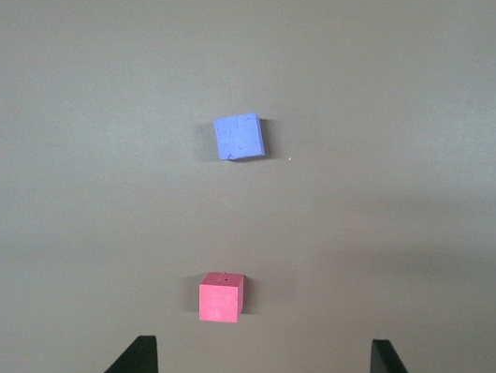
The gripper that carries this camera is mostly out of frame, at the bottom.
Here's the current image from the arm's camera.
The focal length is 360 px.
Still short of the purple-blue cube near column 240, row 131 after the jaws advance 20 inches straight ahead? No
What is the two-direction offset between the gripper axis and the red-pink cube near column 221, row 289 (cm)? 9.2 centimeters left, then 7.4 centimeters down
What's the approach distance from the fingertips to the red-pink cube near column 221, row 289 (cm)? About 38.8 centimeters
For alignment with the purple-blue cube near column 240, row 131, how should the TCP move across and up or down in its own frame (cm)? 5.8 centimeters left, then 16.0 centimeters up
